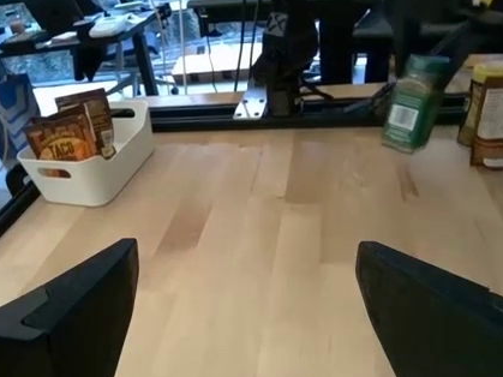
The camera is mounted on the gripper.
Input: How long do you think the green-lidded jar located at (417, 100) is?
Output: approx. 10.7 centimetres
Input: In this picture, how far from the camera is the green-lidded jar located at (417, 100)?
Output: approx. 43.4 centimetres
